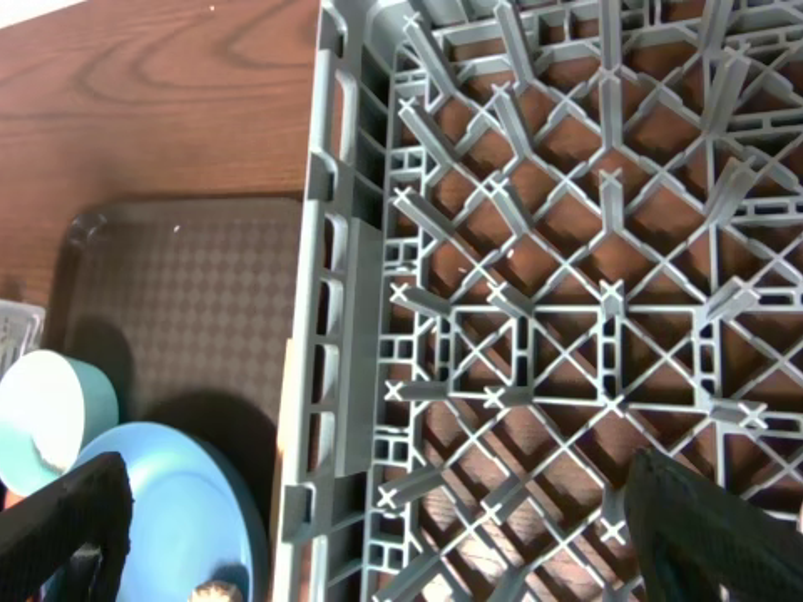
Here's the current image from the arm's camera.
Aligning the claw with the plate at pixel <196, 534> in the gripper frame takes 14.6 cm to the left and 26.9 cm down.
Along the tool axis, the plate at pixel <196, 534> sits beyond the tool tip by 23.2 cm.
